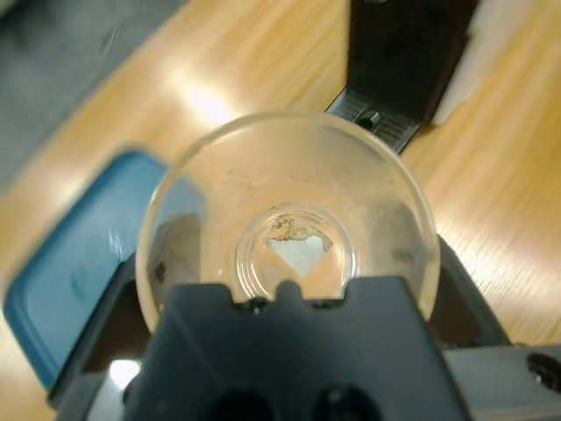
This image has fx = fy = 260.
pixel (81,39) camera depth = 176.9 centimetres.
pixel (458,161) observed depth = 24.0 centimetres.
pixel (232,85) z distance from camera = 32.3 centimetres.
pixel (104,125) observed depth = 34.6 centimetres.
